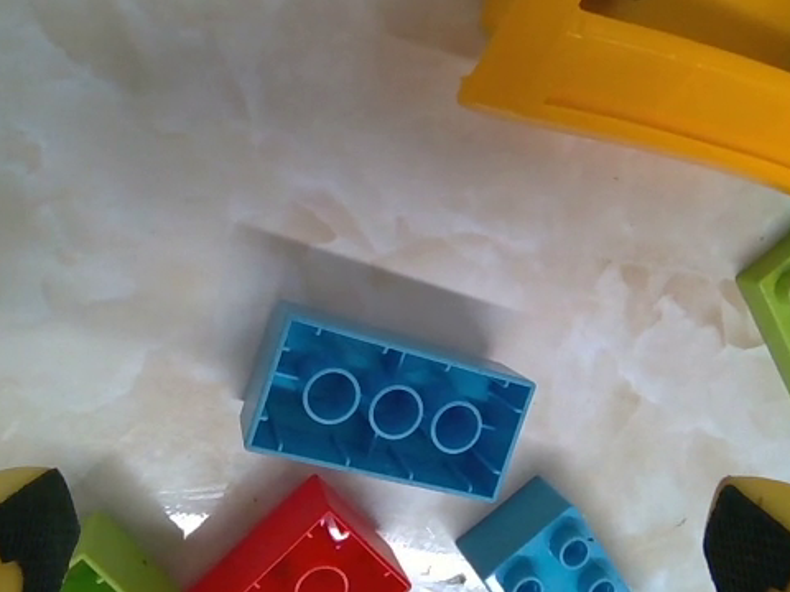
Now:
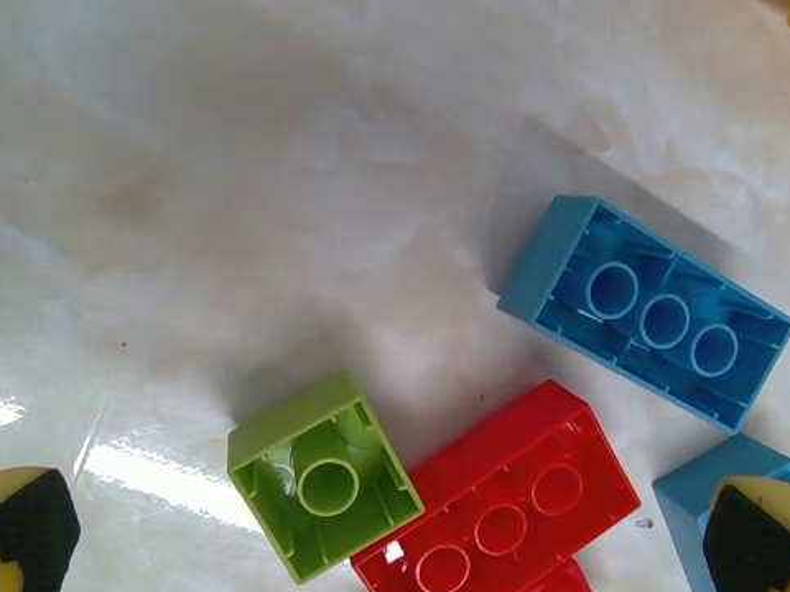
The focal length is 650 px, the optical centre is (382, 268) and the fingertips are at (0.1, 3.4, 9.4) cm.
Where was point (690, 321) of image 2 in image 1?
[423, 406]
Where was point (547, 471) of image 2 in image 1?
[307, 575]
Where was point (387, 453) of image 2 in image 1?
out of view
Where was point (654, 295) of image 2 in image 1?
[378, 390]
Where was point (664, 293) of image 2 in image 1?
[388, 386]
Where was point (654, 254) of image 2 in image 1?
[373, 349]
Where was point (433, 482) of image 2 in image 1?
out of view
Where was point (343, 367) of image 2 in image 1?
[99, 506]
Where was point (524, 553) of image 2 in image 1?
out of view
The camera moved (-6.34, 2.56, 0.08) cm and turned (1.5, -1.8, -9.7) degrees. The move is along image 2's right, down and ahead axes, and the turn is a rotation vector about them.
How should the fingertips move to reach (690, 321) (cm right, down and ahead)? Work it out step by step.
In image 1: (423, 406)
Lens distortion: small
Without the rotation = (423, 406) rotated by (-1.5, 1.8, 9.7) degrees = (418, 431)
Disparity in x = 418 - 690 = -272 px
Pixels from centre = 418 - 382 = 36 px
Depth = (focal length * move right - pixels from centre * move ahead) / disparity = (650 * (-6.34) - 36 * 0.08) / (-272) = (-4121 - 2.88) / (-272) = -4123.88 / (-272) = 15.2 cm
Right of the camera = (x - centre x) * depth / focal length = (690 - 382) * 15.2 / 650 = 7.2 cm
Down from the camera = (y - centre y) * depth / focal length = (321 - 268) * 15.2 / 650 = 1.2 cm
Offset = (right, down, depth) - fingertips = (7.2, 1.2, 15.2) - (0.1, 3.4, 9.4) = (7.1, -2.2, 5.8) cm
Between the fingers? no
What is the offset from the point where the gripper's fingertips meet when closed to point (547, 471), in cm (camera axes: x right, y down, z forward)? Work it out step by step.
In image 1: (307, 575)
Lens distortion: small
Without the rotation = (307, 575) rotated by (-1.5, 1.8, 9.7) degrees = (274, 579)
Disparity in x = 274 - 547 = -273 px
Pixels from centre = 274 - 382 = -108 px
Depth = (focal length * move right - pixels from centre * move ahead) / disparity = (650 * (-6.34) - (-108) * 0.08) / (-273) = (-4121 - (-8.64)) / (-273) = -4112.36 / (-273) = 15.1 cm
Right of the camera = (x - centre x) * depth / focal length = (547 - 382) * 15.1 / 650 = 3.8 cm
Down from the camera = (y - centre y) * depth / focal length = (471 - 268) * 15.1 / 650 = 4.7 cm
Offset = (right, down, depth) - fingertips = (3.8, 4.7, 15.1) - (0.1, 3.4, 9.4) = (3.7, 1.3, 5.7) cm
Between the fingers? no
